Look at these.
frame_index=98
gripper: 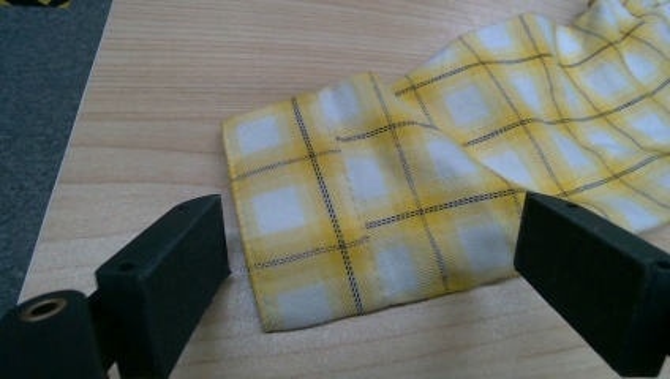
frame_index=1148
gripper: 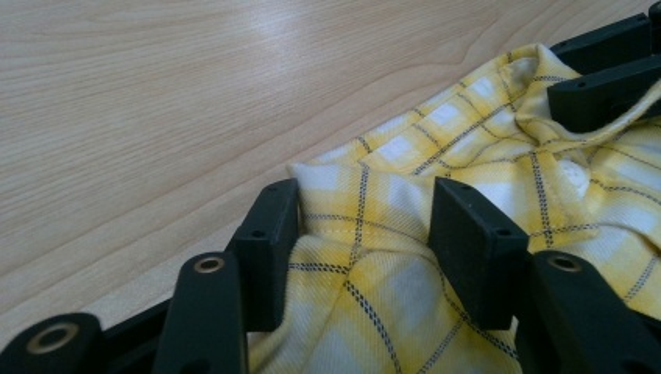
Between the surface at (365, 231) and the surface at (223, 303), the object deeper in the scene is the surface at (365, 231).
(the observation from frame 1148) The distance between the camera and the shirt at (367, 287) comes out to 3.3 inches.
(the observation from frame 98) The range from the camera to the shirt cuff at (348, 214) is 4.0 inches.
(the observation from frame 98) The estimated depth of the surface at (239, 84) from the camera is 5.3 inches.
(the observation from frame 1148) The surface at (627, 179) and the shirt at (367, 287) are 3.8 inches apart.
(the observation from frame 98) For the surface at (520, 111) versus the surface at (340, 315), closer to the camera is the surface at (340, 315).
